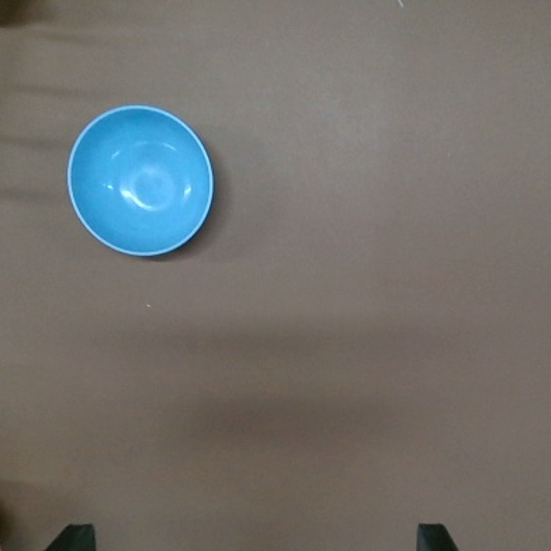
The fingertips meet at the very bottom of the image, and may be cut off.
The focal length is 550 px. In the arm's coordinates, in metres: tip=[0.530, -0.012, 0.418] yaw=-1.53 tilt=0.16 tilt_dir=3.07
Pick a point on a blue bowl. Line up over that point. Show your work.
Blue bowl: at (139, 176)
Where the gripper would land: (289, 294)
Gap right in the image ≈ -0.145 m
Gap up in the image ≈ 0.122 m
Image right, in the arm's axes = (cos(yaw), sin(yaw)) = (cos(-1.53), sin(-1.53)) = (0.041, -0.999)
Image up, in the arm's axes = (-sin(yaw), cos(yaw)) = (0.999, 0.041)
Move = gap right * image right + gap up * image up = -0.145 * (0.041, -0.999) + 0.122 * (0.999, 0.041) = (0.116, 0.150) m
Target = tip + move = (0.530, -0.012) + (0.116, 0.150) = (0.646, 0.138) m
Distance to move = sqrt(0.116^2 + 0.150^2) = 0.190 m
Lined up before the move (within 0.02 m)? 0.190 >= 0.02, so no
